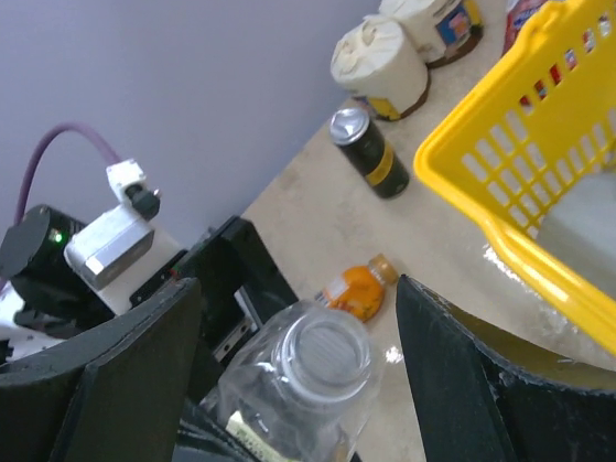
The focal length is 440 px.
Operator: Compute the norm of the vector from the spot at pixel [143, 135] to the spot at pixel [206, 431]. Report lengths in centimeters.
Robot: Straight line: 53.5 centimeters.
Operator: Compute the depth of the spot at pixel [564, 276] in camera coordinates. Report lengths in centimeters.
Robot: The camera is 24.4 centimeters from the spot at pixel [564, 276].
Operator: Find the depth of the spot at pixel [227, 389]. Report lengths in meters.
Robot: The camera is 0.233 meters from the spot at pixel [227, 389].
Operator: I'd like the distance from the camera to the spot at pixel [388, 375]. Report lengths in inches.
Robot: The camera is 21.0 inches from the spot at pixel [388, 375].
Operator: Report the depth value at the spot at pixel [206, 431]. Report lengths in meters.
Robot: Roughly 0.260 meters from the viewpoint.
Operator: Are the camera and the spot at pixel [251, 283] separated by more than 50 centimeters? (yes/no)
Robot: no
